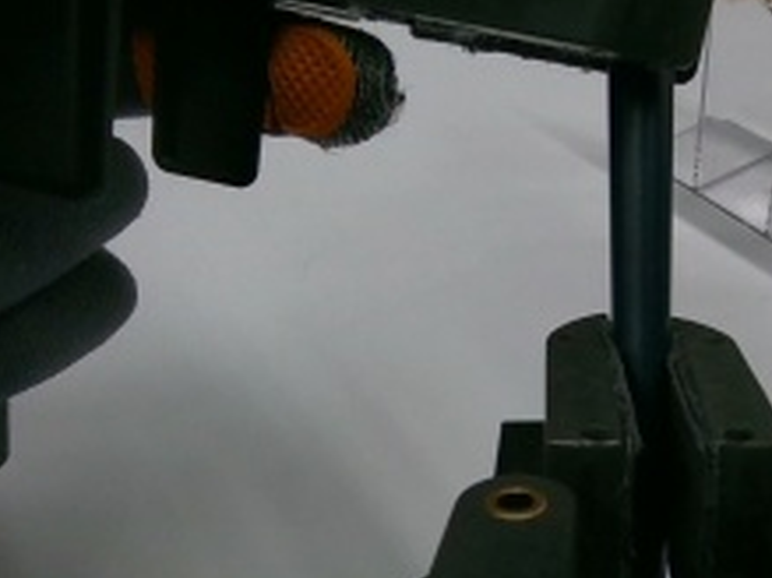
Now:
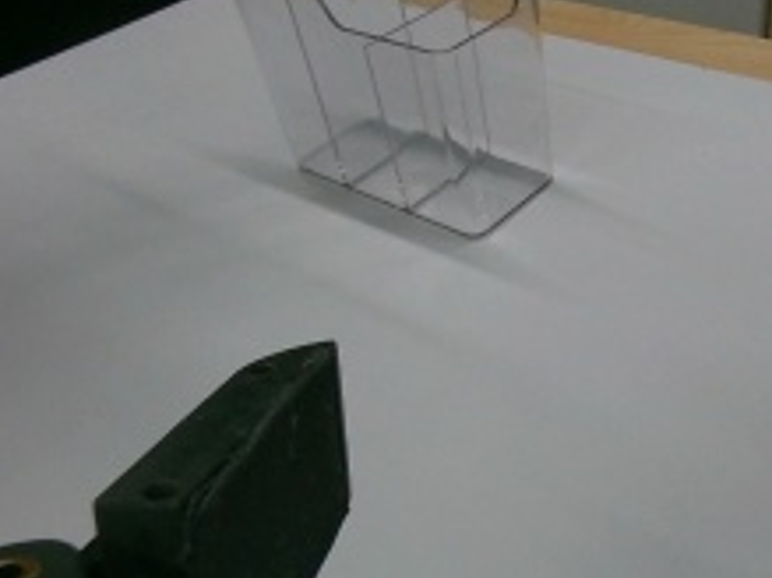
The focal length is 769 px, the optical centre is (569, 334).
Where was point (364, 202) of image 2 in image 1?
[712, 213]
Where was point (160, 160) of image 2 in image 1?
[487, 119]
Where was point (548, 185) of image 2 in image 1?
out of view
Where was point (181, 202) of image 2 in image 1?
[508, 170]
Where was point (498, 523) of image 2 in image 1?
out of view
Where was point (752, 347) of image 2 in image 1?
out of view
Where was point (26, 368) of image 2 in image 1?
[346, 319]
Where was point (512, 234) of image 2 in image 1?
out of view
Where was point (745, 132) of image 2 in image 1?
out of view
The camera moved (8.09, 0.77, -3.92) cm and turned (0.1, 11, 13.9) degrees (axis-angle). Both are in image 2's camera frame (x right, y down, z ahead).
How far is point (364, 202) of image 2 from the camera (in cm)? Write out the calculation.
Same point in image 1: (712, 213)
Lens distortion: small
Corrected for the turn = (712, 213) rotated by (-0.1, -11, -13.9) degrees = (532, 203)
Disparity in x = 532 − 364 = 168 px
Pixels from centre = 532 − 569 = -37 px
Depth = (focal length × move right − pixels from centre × move ahead) / disparity = (769 × 8.09 − (-37) × (-3.92)) / 168 = (6221.21 − 145.04) / 168 = 6076.17 / 168 = 36.2 cm
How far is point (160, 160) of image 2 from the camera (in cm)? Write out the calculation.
Same point in image 1: (487, 119)
Lens distortion: small
Corrected for the turn = (487, 119) rotated by (-0.1, -11, -13.9) degrees = (282, 156)
Disparity in x = 282 − 160 = 122 px
Pixels from centre = 282 − 569 = -287 px
Depth = (focal length × move right − pixels from centre × move ahead) / disparity = (769 × 8.09 − (-287) × (-3.92)) / 122 = (6221.21 − 1125.04) / 122 = 5096.17 / 122 = 41.8 cm
